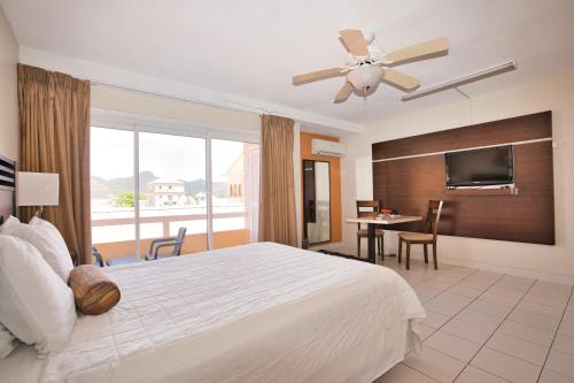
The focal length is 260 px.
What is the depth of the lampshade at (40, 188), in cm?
218.0
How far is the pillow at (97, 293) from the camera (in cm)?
128.9
